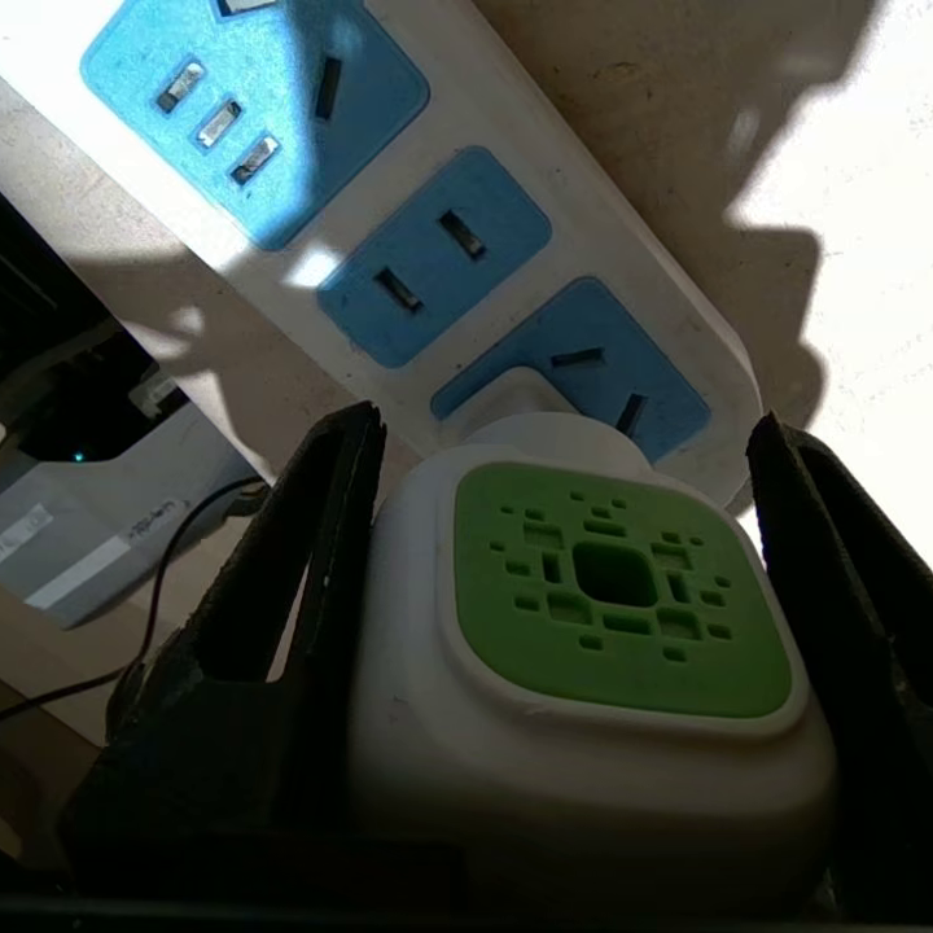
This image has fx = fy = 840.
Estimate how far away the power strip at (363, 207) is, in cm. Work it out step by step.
Actual size ≈ 5.6 cm
Edge pixels: (267, 314), (506, 48)
Size in the image = sqrt((506 - 267)^2 + (314 - 48)^2) = 358 px
Depth = focal length * actual size / size in the image = 840 * 5.6 / 358 = 13.1 cm
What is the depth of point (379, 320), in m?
0.14
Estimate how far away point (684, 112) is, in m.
0.14
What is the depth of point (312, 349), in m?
0.14
